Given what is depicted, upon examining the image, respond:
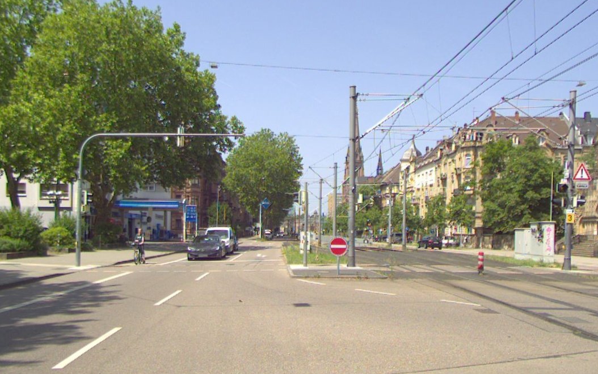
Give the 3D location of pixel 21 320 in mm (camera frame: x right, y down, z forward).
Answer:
(-4827, 2216, 9364)

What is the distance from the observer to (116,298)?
40.7ft

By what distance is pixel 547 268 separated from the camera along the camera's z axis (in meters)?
22.1

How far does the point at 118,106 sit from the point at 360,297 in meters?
32.9

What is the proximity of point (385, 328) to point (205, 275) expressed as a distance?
1032 centimetres

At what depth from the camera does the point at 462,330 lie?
27.8 feet

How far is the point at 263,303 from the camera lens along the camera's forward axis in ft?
37.7

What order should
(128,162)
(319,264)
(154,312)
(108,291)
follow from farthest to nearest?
1. (128,162)
2. (319,264)
3. (108,291)
4. (154,312)

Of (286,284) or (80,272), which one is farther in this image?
(80,272)

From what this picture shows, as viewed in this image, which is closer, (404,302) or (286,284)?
(404,302)

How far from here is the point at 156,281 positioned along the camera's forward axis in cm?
1624

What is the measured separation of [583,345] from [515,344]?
0.90 m

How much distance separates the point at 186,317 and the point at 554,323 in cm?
620

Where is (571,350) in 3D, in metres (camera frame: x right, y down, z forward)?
(3.48, 2.02, 7.18)

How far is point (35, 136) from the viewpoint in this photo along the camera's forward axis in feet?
142

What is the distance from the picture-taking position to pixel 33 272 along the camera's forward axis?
17.9 metres

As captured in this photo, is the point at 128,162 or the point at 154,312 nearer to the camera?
the point at 154,312

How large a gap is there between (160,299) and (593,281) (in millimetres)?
12917

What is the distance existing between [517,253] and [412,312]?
24581 millimetres

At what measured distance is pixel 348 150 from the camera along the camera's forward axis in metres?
24.2

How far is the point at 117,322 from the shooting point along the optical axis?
9155mm

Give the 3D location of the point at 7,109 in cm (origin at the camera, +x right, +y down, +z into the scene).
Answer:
(-2009, -509, 3809)

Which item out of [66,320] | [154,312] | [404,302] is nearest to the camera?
[66,320]
